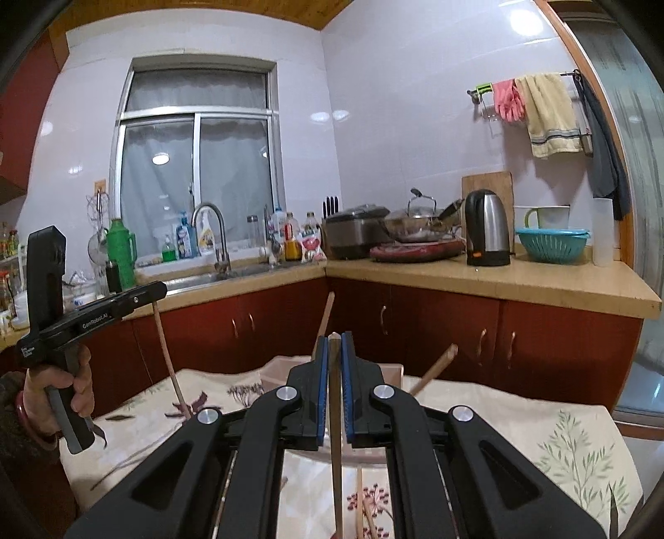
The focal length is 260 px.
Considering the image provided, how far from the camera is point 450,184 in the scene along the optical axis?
108.0cm

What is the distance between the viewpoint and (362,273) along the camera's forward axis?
2.858 ft

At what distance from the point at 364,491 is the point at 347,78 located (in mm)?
2113

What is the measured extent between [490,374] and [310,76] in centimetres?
217.0

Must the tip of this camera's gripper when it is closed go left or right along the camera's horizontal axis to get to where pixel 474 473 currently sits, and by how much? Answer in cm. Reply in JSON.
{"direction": "right", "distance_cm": 3.4}

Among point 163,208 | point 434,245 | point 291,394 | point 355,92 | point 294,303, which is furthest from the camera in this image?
point 355,92

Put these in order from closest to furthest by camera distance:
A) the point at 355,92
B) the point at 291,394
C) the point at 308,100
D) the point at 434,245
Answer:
the point at 291,394
the point at 434,245
the point at 355,92
the point at 308,100

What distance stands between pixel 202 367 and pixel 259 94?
1.894 m

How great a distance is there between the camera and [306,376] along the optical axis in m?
0.091

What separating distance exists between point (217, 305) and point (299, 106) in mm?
1519

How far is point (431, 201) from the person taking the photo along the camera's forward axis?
2.715ft

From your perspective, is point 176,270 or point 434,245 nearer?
point 434,245

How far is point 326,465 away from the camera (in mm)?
299

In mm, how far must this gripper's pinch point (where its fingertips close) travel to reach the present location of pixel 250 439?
77

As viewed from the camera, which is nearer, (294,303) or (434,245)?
(434,245)

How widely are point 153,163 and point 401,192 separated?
1.564m

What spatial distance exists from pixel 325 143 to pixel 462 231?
1194mm

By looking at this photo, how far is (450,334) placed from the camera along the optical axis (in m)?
0.615

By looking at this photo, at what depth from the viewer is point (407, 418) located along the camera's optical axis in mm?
64

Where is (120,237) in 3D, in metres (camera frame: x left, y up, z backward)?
(0.924, 0.182, -0.809)

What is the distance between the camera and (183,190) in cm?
132.8

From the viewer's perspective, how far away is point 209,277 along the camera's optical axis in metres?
1.077

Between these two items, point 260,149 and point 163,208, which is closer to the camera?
point 163,208

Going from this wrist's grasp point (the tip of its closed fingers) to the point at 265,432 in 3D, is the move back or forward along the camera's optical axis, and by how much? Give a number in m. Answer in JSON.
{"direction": "back", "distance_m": 0.070}

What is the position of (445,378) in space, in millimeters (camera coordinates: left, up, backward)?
(-320, -282, -640)

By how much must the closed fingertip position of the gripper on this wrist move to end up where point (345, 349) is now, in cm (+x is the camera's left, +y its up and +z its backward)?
(-0.4, 0.6, 2.0)

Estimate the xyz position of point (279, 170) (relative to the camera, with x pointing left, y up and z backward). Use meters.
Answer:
(0.360, 0.718, -1.545)
